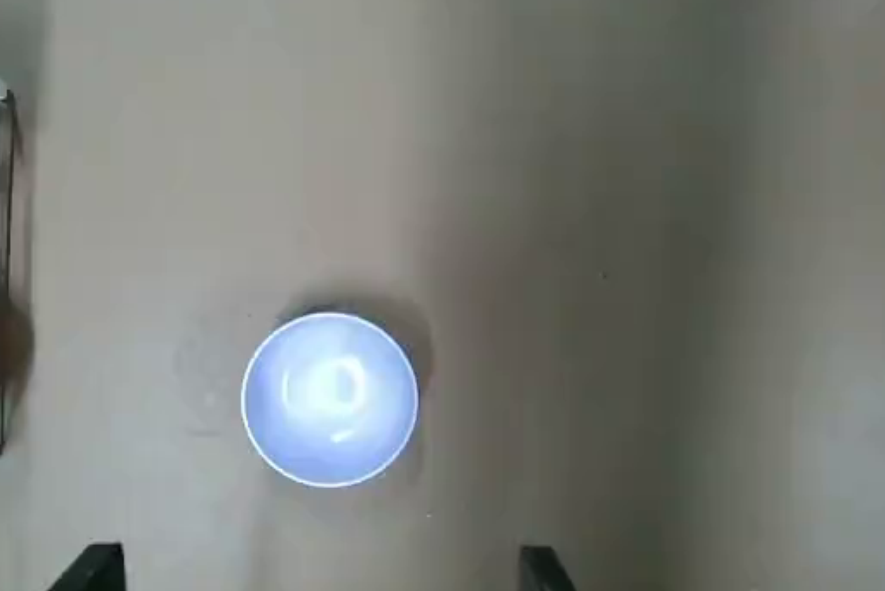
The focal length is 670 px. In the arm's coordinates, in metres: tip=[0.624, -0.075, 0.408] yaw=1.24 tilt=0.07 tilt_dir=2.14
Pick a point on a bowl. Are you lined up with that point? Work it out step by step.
Bowl: pixel (329, 400)
Spot straight below the gripper: (337, 366)
Gap right in the image ≈ -0.007 m
Gap up in the image ≈ -0.029 m
Image right, in the arm's axes = (cos(yaw), sin(yaw)) = (cos(1.24), sin(1.24)) = (0.325, 0.946)
Image up, in the arm's axes = (-sin(yaw), cos(yaw)) = (-0.946, 0.325)
Move = gap right × image right + gap up × image up = -0.007 × (0.325, 0.946) + (-0.029) × (-0.946, 0.325) = (0.025, -0.016) m
Goal = tip + move = (0.624, -0.075) + (0.025, -0.016) = (0.649, -0.091) m
Length of the move = √(0.025² + (-0.016)²) = 0.030 m
Lined up (within 0.02 m)? 0.030 ≥ 0.02, so no
